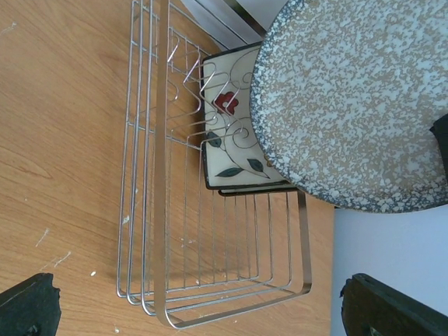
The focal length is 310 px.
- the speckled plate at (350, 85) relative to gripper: right 15.7 cm, up 3.0 cm, forward 26.1 cm
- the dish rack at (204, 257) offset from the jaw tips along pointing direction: 29.9 cm
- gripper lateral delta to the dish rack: right 0.8 cm
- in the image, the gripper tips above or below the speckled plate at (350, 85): below
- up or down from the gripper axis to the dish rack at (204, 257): down
